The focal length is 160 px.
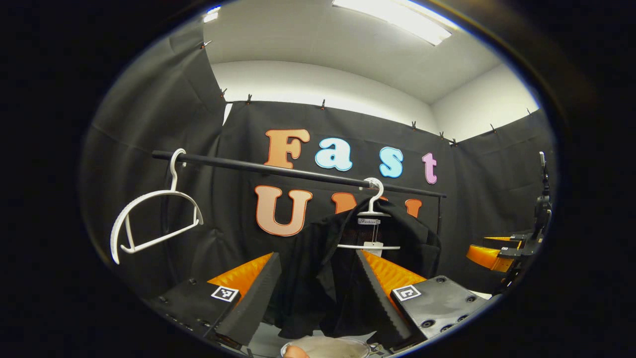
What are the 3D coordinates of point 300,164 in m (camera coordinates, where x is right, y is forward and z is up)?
(-0.102, 0.948, 0.118)

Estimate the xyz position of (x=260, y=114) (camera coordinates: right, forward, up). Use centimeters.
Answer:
(-44.0, 105.8, 58.5)

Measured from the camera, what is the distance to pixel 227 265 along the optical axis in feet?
2.411

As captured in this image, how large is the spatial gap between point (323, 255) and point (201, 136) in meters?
0.945

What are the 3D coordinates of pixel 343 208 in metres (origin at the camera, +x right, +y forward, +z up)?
(0.142, 0.866, -0.168)

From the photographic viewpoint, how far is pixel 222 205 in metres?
0.809

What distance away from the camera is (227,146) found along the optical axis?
3.008ft

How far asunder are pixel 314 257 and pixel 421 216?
0.870 meters

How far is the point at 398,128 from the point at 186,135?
1.447 metres

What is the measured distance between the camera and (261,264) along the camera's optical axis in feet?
0.372

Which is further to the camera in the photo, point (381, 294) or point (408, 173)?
point (408, 173)

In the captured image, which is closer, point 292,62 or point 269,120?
point 269,120

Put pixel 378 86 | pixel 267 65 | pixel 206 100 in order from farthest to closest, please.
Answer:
pixel 378 86, pixel 267 65, pixel 206 100

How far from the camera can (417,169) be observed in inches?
38.72

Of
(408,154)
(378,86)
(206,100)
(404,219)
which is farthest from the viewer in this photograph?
(378,86)

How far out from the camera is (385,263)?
4.28 inches

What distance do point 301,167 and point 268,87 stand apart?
1465mm

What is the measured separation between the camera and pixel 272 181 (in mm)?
880

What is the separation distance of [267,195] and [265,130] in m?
0.522

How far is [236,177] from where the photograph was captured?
2.916 ft

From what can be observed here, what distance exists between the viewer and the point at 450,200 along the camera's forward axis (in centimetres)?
94.2

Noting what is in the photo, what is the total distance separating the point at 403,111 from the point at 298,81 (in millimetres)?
1515

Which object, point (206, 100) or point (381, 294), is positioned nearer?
point (381, 294)
